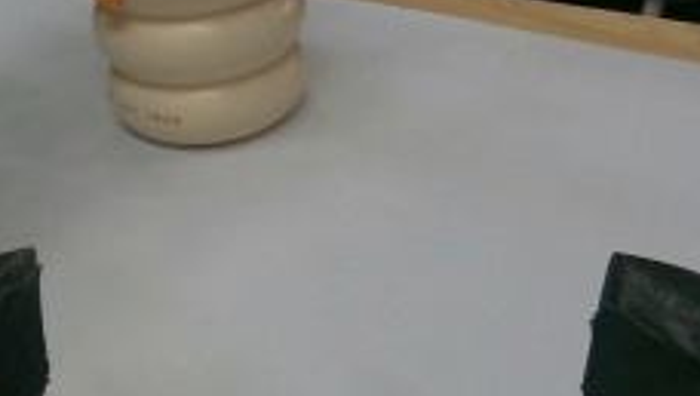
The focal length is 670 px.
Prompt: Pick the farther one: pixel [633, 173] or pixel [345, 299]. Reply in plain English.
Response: Seen from the camera, of pixel [633, 173] and pixel [345, 299] the further one is pixel [633, 173].

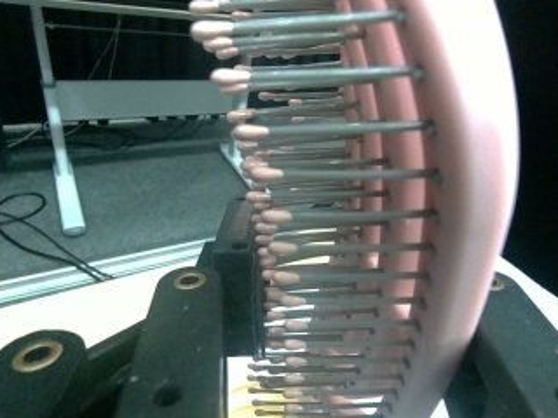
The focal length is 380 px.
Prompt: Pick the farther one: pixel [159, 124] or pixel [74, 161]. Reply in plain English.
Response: Seen from the camera, of pixel [159, 124] and pixel [74, 161] the further one is pixel [159, 124].

